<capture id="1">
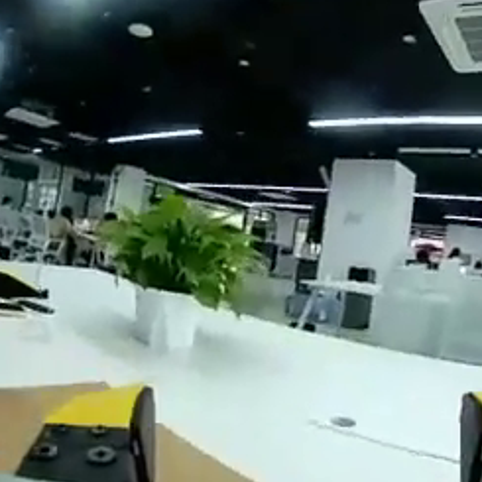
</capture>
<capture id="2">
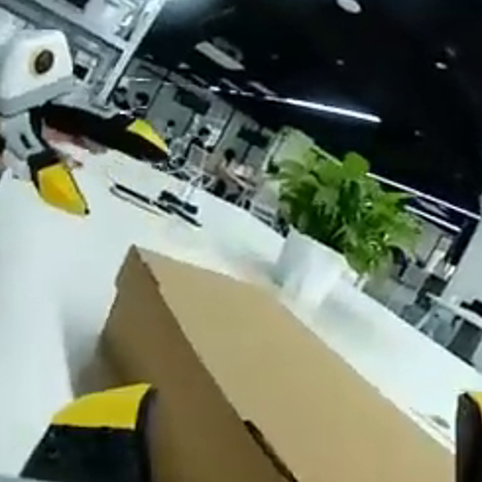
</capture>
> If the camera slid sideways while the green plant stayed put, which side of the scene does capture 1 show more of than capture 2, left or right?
right
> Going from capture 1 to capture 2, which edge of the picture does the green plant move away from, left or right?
left
